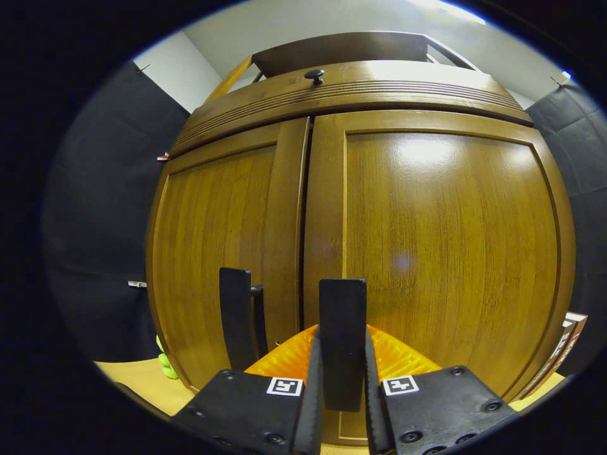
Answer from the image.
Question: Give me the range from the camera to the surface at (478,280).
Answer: Roughly 10.7 centimeters.

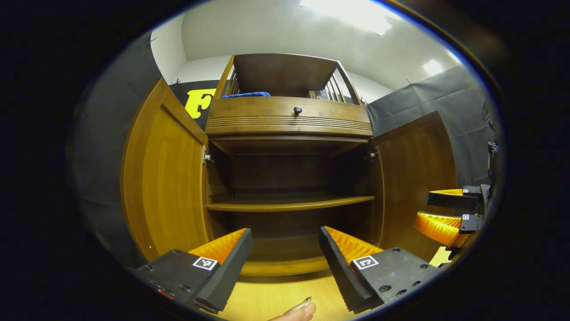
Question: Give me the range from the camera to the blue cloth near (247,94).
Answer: Roughly 46.2 centimeters.

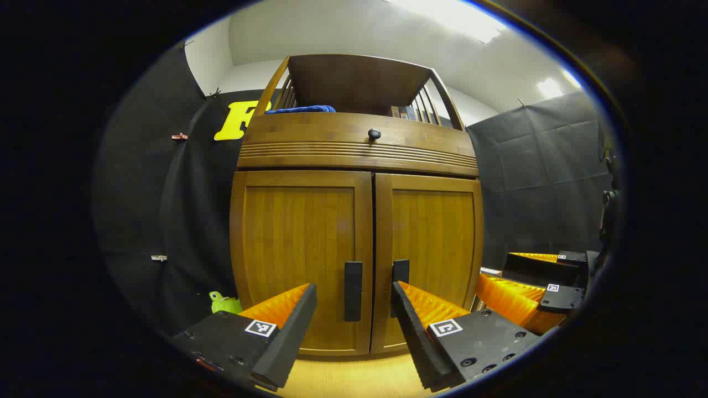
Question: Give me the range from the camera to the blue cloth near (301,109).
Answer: Roughly 38.6 centimeters.

